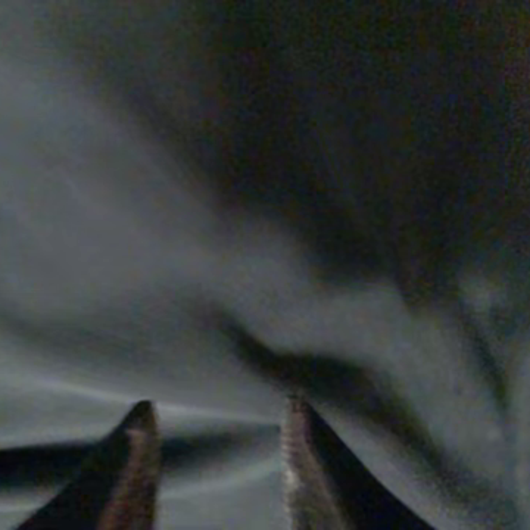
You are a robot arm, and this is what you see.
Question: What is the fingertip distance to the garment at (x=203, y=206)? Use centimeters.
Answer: 6.6

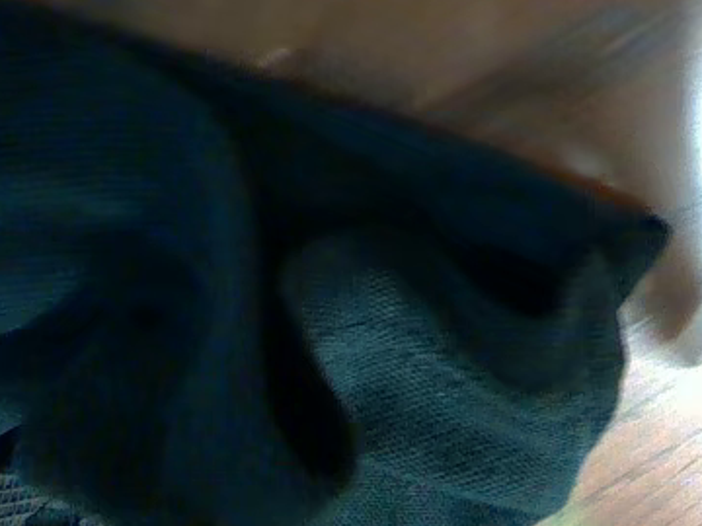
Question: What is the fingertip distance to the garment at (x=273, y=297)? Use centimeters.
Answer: 3.5

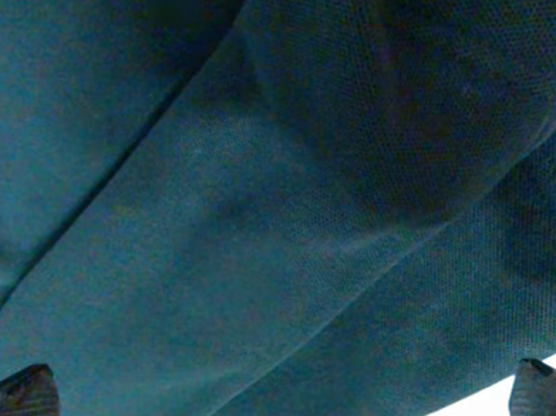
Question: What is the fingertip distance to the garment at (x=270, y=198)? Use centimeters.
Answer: 6.3

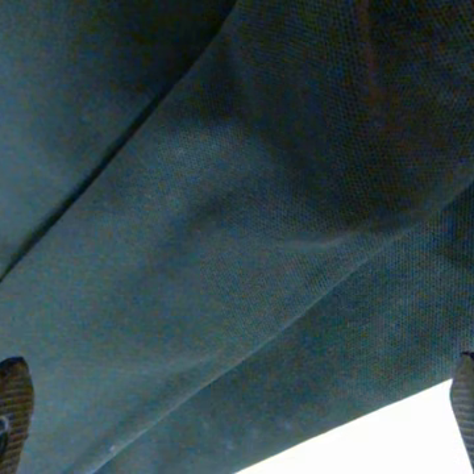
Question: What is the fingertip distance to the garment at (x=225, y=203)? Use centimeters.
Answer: 6.4

